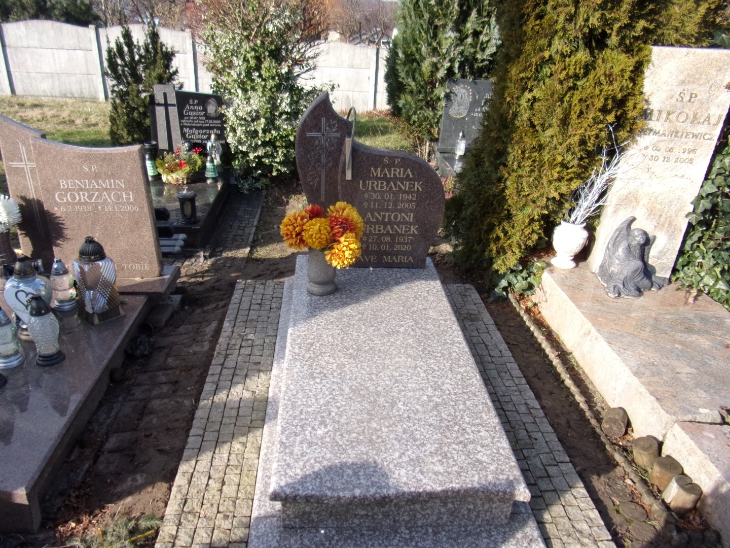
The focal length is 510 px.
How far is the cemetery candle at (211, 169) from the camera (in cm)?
443.7
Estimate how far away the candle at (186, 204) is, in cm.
358.5
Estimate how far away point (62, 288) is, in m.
2.418
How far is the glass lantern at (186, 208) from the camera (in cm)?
358.5
